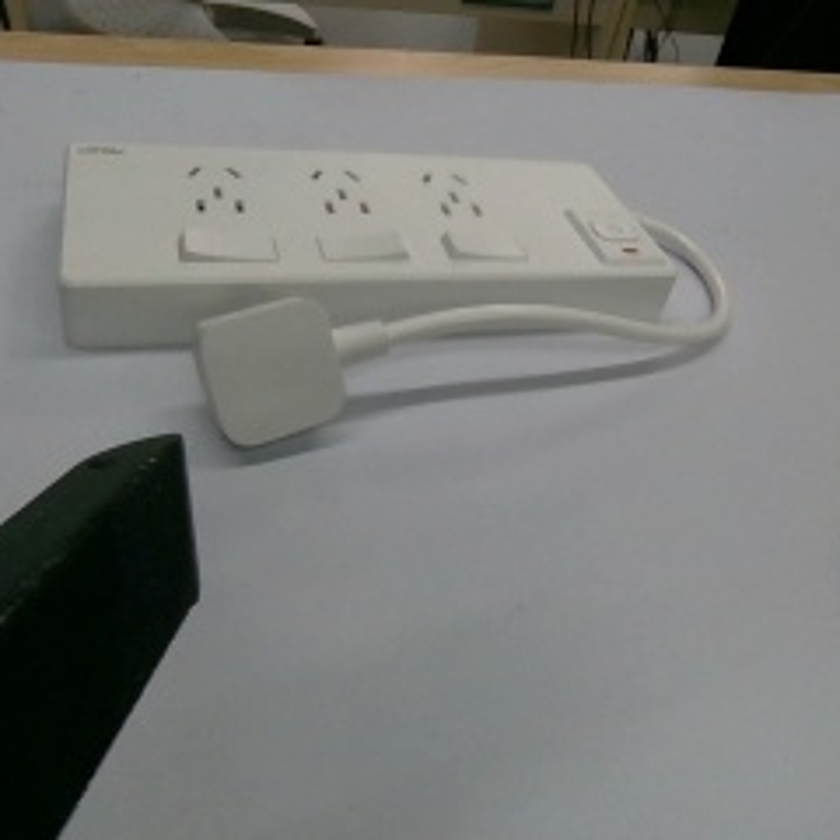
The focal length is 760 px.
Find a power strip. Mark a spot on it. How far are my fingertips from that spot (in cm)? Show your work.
Where the fingertips would meet: at (514, 463), depth ≈ 11.2 cm
Power strip: at (211, 232), depth ≈ 24.1 cm
Ahead = object depth - fingertip depth = 24.1 - 11.2 = 12.9 cm
Right of the fingertips ≈ -8.4 cm
Down from the fingertips ≈ -6.6 cm
Straight-line distance = √(ahead² + right² + down²) = √(12.9² + (-8.4)² + (-6.6)²) = 16.7 cm
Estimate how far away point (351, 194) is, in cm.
28.0
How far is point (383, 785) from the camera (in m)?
0.155
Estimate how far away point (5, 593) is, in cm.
6.3
